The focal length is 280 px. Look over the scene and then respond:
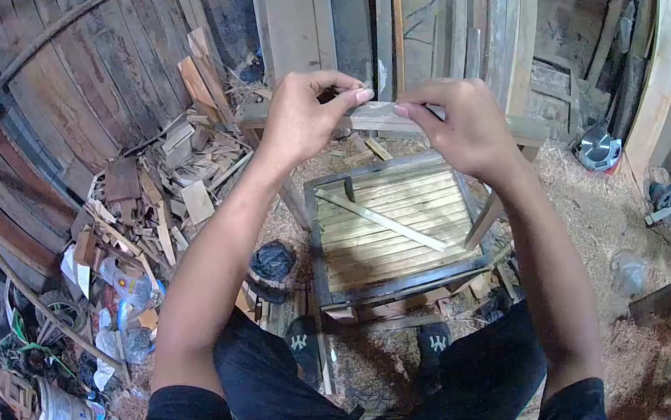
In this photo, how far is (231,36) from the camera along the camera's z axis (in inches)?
55.45

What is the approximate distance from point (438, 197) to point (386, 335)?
45.6 cm

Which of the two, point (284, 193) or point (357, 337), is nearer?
point (284, 193)

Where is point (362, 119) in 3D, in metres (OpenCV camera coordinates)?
(0.031, -0.102, 0.300)

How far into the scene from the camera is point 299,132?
0.25 m

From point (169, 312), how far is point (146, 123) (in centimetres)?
168.6

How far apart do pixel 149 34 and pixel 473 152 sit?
180.0 cm

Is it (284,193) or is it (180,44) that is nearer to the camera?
(284,193)

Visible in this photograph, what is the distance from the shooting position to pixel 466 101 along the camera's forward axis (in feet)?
0.66

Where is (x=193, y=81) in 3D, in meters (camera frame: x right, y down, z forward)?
(-0.840, -0.742, 1.338)

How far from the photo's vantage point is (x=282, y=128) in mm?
249

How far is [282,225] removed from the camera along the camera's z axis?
3.666 feet

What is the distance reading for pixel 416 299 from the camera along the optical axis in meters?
0.82

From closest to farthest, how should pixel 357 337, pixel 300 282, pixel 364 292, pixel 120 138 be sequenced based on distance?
pixel 364 292
pixel 357 337
pixel 300 282
pixel 120 138

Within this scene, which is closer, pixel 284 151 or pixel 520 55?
pixel 284 151

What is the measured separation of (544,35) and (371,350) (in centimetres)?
172.0

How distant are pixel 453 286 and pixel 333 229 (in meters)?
0.44

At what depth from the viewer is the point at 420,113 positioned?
25.6cm

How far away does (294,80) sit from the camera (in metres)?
0.24

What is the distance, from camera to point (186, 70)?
130.0cm

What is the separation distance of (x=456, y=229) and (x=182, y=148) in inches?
51.37

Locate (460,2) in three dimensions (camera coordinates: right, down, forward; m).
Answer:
(0.478, -0.792, 0.755)

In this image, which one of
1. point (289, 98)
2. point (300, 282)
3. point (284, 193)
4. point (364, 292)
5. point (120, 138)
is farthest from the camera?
point (120, 138)
